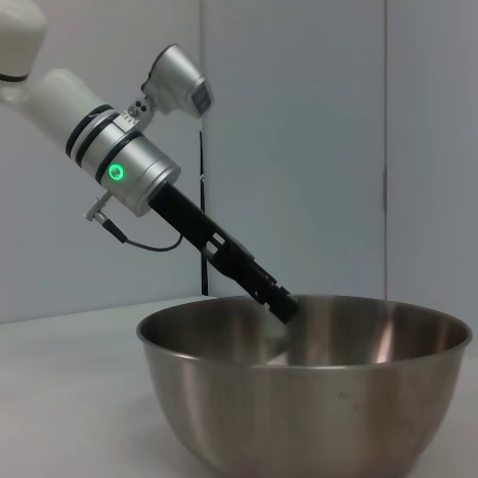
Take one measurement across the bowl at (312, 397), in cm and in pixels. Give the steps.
Physical size: about 17.7 cm
Edges: (155, 386), (454, 386)
Size in the image = 454 - 155 = 299 px
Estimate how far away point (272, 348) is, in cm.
50.6
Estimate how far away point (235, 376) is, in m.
0.34
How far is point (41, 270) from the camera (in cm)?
89.7
